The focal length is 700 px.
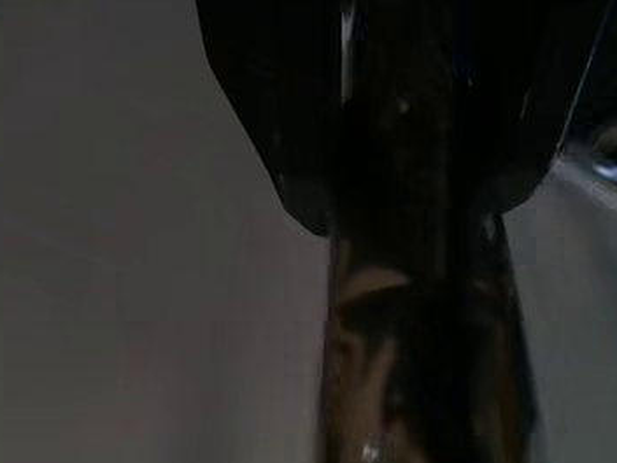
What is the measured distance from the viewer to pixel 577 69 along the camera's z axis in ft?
0.220

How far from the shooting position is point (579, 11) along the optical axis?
0.063 m

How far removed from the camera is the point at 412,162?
7.9 cm

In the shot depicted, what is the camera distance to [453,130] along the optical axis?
0.076 metres

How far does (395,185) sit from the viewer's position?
7.9 centimetres

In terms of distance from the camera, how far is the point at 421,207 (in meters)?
0.076

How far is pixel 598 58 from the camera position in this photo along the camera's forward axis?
0.069 m

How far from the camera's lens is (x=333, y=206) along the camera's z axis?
0.078 metres

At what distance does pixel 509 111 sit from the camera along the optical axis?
0.072 m
